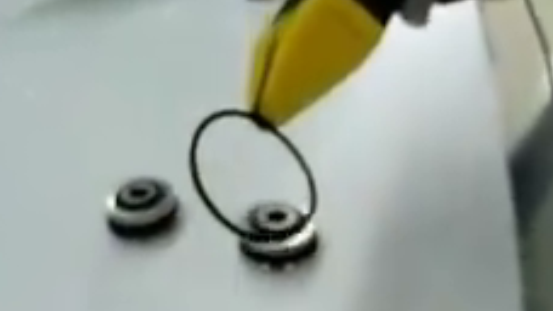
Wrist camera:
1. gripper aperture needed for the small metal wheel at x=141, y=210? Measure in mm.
40mm.
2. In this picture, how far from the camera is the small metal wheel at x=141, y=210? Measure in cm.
27.3cm.
